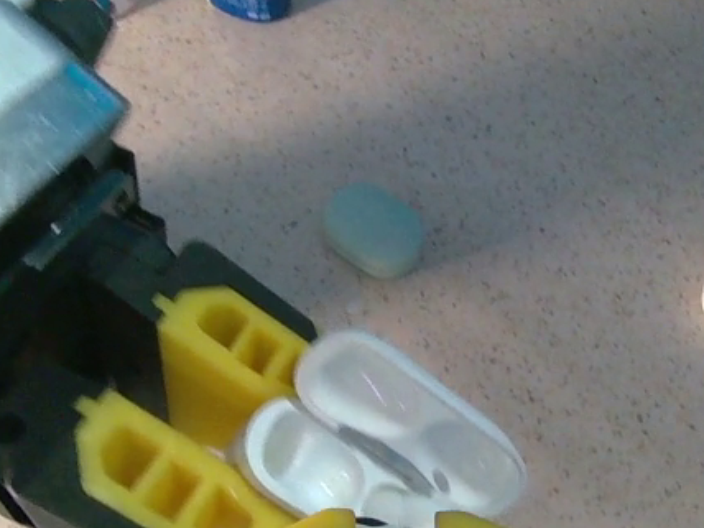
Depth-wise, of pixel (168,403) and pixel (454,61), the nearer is pixel (168,403).
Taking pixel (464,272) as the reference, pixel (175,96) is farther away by 62 millimeters.
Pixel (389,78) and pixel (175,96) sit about 141 millimeters from each other.
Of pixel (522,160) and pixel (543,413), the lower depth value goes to pixel (543,413).
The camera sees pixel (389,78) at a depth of 439 millimeters.
